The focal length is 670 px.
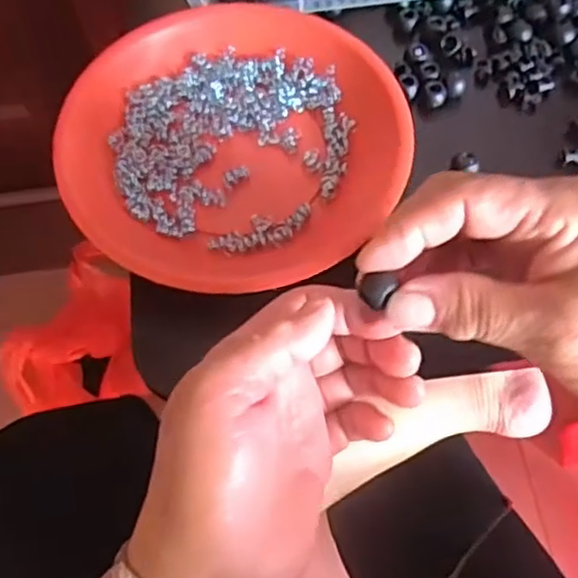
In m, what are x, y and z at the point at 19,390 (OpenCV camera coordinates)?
(-0.276, 0.104, 0.678)

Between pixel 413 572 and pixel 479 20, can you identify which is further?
pixel 413 572

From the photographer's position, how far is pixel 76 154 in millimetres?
368

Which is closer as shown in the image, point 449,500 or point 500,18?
point 500,18

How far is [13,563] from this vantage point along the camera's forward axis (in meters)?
0.455

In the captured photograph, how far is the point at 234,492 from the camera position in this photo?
0.714 ft

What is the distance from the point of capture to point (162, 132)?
0.392m

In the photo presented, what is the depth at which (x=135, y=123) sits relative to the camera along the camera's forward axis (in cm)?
39.3

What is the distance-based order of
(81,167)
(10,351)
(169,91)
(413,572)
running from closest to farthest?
(81,167)
(169,91)
(413,572)
(10,351)

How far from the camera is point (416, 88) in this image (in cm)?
40.7

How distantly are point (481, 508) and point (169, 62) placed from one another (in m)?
0.437

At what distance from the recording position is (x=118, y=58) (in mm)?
400

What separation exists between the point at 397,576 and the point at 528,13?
45.3cm

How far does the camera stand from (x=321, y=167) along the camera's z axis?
38.7 cm

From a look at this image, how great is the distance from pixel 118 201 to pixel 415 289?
0.197 metres

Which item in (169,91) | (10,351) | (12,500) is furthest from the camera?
(10,351)

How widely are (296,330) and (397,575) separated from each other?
1.386 feet

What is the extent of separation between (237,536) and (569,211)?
154 mm

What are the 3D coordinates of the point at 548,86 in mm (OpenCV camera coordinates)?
(159, -124, 411)

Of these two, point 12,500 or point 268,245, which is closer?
point 268,245

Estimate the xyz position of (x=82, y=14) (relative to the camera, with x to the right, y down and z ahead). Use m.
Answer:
(-0.213, -0.283, 0.676)

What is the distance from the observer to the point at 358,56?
0.397 metres
